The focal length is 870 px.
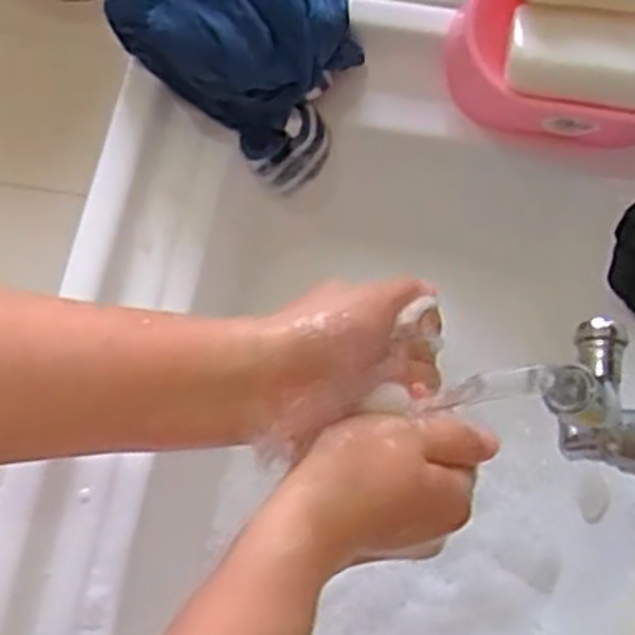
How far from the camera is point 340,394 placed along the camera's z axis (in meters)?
0.387

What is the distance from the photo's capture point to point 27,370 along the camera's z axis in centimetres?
33.1

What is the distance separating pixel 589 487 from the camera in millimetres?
575

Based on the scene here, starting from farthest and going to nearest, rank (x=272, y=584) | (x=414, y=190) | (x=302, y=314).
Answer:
(x=414, y=190)
(x=302, y=314)
(x=272, y=584)

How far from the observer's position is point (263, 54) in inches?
20.68

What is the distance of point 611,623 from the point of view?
55.8 cm

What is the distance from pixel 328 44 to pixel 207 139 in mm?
105

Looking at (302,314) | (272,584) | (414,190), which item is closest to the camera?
(272,584)

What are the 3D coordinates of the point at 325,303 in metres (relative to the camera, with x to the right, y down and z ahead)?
(0.003, -0.006, 0.395)

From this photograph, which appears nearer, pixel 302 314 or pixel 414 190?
pixel 302 314

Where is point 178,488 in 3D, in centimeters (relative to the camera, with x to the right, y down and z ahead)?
(-9.2, 11.3, 57.1)

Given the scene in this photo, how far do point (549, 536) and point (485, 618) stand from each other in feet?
0.219

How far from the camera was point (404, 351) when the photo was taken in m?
0.414

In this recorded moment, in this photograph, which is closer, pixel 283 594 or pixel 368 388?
pixel 283 594

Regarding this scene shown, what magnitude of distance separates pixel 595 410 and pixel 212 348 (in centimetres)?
16.1

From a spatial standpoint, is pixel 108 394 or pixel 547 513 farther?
pixel 547 513

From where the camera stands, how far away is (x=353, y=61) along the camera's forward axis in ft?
1.931

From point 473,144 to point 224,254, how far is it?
0.634 ft

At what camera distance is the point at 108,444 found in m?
0.365

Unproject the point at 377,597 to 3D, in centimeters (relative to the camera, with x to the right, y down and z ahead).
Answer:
(3.8, 17.9, 56.4)

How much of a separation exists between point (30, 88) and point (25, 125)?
7.1 centimetres

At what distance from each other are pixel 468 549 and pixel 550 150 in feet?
0.908

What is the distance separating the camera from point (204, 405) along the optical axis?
0.369 metres
